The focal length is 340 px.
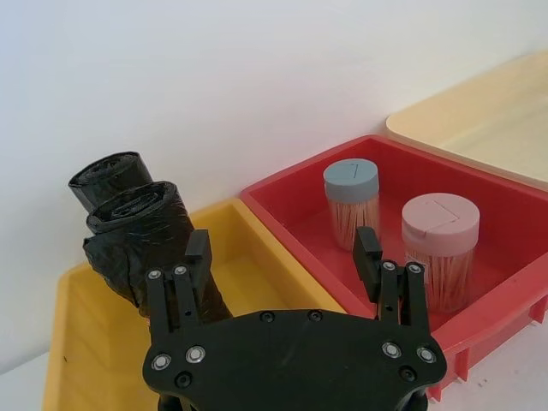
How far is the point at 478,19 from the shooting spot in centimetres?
44.7

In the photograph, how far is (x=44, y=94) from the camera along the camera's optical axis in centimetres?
25.1

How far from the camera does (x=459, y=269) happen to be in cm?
24.1

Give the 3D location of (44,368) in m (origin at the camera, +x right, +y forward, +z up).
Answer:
(-0.212, 0.310, -0.151)

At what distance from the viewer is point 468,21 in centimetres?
44.2

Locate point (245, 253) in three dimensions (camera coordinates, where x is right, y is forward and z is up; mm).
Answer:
(-31, 376, -51)

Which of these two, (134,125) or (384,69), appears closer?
(134,125)

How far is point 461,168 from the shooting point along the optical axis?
1.000ft

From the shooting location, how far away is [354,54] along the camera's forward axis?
1.227 ft

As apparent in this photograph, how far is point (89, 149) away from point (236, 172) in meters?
0.137

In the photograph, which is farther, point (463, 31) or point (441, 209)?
point (463, 31)

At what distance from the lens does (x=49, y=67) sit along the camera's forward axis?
0.810 ft

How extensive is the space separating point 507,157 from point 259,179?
0.340 metres

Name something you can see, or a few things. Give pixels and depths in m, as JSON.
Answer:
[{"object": "bag", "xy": [141, 226], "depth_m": 0.165}, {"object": "yellow bin", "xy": [60, 343], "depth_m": 0.241}]

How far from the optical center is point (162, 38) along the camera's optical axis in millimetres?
278

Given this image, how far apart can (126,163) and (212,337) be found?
165 millimetres

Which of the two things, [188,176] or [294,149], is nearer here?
[188,176]

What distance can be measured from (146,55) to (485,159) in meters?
0.437
